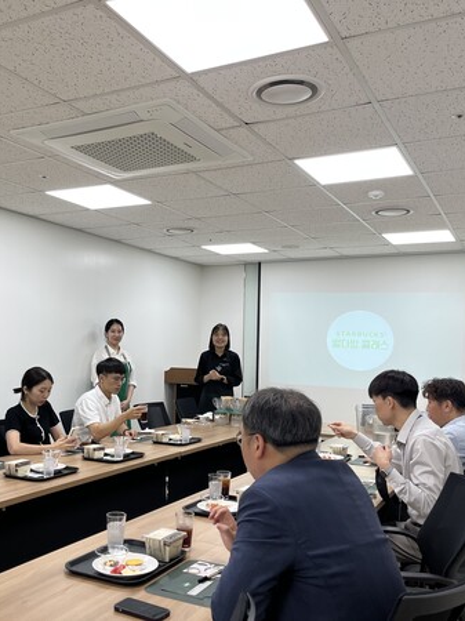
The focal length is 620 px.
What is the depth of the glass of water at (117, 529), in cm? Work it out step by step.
Opposite edges: (116, 510), (116, 552)
Real size ≈ 14.0 cm
Size in pixels = 552 − 510 = 42 px
Depth = focal length × real size ÷ size in pixels = 620 × 14.0 ÷ 42 = 206.7 cm
